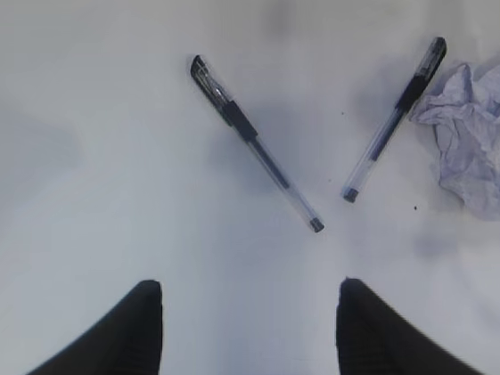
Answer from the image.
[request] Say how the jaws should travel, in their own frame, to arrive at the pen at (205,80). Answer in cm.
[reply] left 3.0cm, up 3.8cm, forward 21.5cm
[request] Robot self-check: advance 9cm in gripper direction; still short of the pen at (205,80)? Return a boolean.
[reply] true
